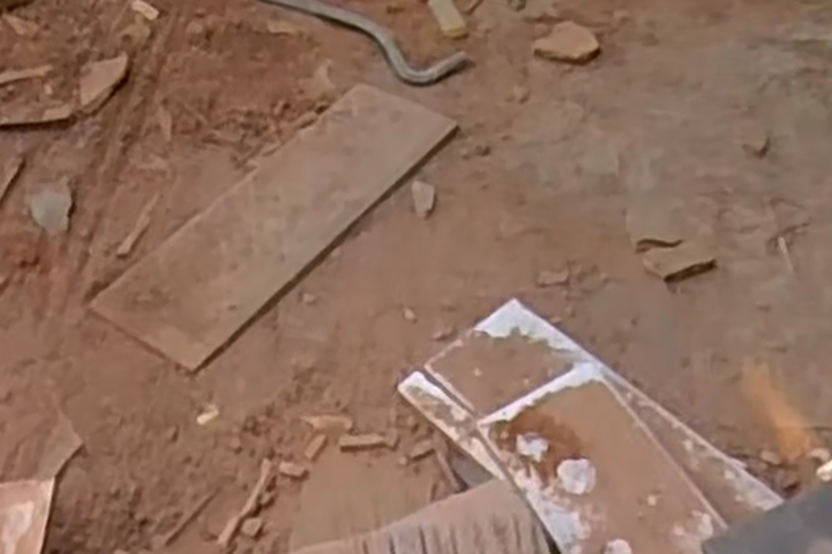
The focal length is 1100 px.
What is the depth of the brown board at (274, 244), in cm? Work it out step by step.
Edges: (139, 340), (410, 99)
Actual span ≈ 26.5 cm
Span in pixels = √((410 - 139)² + (340 - 99)²) = 363 px
Depth = focal length · actual span / span in pixels = 1100 · 26.5 / 363 = 80.3 cm
